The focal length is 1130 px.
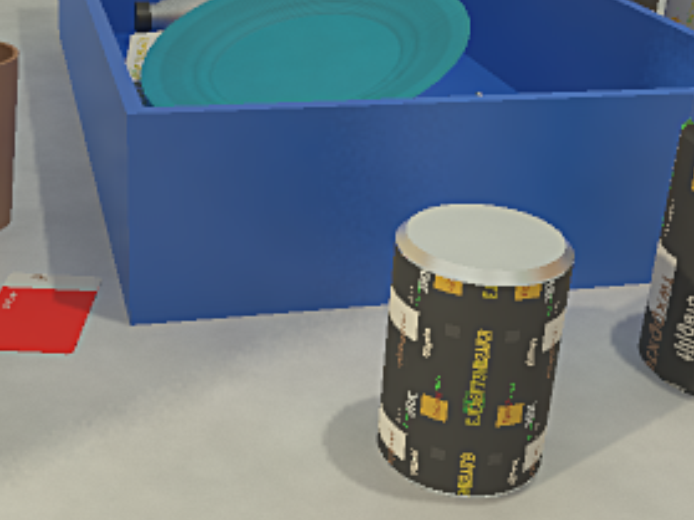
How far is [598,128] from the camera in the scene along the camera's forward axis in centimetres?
63.8

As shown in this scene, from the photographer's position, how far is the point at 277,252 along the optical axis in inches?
24.17

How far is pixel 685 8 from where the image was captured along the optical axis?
867 mm

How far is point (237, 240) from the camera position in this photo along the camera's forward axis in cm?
60.4

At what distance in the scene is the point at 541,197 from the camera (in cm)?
64.8

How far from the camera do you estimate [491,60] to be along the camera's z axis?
1.074 m

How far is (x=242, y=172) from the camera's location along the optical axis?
1.927 feet

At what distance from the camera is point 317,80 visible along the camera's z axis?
2.329 feet
